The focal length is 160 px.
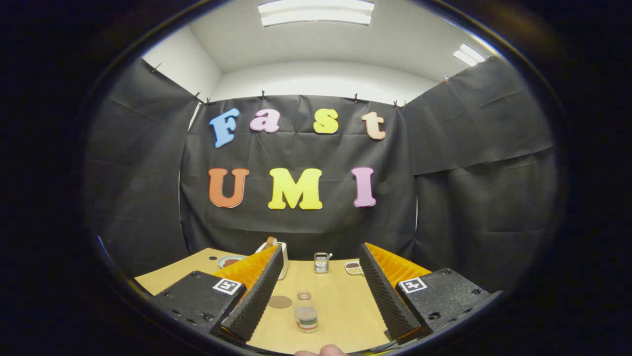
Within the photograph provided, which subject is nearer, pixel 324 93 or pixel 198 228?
pixel 198 228

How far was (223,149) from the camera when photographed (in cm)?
109.7

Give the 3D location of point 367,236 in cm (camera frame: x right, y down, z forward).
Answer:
(31.8, 40.6, 101.6)

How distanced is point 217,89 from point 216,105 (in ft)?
1.234

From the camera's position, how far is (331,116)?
1191mm

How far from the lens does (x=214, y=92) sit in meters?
1.250

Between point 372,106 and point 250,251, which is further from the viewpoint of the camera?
point 372,106

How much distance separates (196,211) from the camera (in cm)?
96.5

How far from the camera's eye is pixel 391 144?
1139 millimetres

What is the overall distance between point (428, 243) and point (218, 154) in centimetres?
174.8

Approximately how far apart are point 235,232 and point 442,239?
1.401m

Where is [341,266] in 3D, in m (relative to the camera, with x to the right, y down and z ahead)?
(0.118, 0.523, 0.786)

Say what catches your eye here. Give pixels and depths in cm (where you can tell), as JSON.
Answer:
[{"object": "table", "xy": [340, 301], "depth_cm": 45.6}, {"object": "wall", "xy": [296, 149], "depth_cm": 111.9}, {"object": "cup", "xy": [321, 262], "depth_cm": 74.7}, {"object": "bottle", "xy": [306, 312]}, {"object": "coaster", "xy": [280, 302], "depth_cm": 43.8}]

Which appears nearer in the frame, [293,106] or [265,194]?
[265,194]

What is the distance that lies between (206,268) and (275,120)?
126.6cm

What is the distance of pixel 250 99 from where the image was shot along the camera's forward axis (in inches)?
47.01

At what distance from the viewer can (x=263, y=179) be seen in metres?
1.061

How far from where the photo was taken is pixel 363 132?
117.0cm
